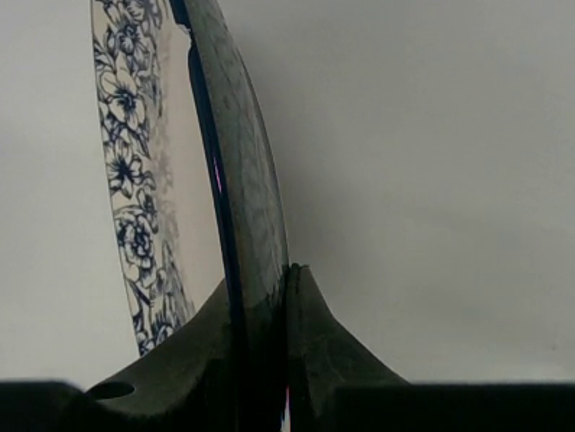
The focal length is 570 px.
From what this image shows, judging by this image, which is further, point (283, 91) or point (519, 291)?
point (283, 91)

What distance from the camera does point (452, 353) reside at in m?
0.220

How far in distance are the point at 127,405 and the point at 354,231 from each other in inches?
6.86

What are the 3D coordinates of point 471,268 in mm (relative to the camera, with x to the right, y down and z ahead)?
(69, 20, 214)

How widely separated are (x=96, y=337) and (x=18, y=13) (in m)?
0.186

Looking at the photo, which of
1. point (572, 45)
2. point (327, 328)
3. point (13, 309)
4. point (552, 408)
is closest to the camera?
point (552, 408)

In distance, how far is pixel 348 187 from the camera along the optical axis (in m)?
0.235

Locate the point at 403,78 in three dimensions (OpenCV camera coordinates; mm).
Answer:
(46, -54, 222)

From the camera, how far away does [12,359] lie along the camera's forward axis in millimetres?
336

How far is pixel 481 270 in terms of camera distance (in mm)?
213

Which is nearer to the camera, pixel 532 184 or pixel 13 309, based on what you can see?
pixel 532 184

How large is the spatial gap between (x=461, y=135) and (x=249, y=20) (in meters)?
0.107

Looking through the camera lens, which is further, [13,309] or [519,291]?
[13,309]

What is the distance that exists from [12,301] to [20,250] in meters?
0.031

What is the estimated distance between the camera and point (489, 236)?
8.30 inches

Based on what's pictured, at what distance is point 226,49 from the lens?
12.1cm

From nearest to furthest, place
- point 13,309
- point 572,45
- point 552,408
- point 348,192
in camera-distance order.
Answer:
point 552,408 < point 572,45 < point 348,192 < point 13,309

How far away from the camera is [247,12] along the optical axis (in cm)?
25.2

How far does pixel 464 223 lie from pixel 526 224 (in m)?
0.022

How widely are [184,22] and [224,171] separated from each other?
0.031 meters

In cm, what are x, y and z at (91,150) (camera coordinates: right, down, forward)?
(-10.2, -3.4, 29.9)

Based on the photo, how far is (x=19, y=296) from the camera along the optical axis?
331 mm

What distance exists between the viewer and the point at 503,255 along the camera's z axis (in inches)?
8.23
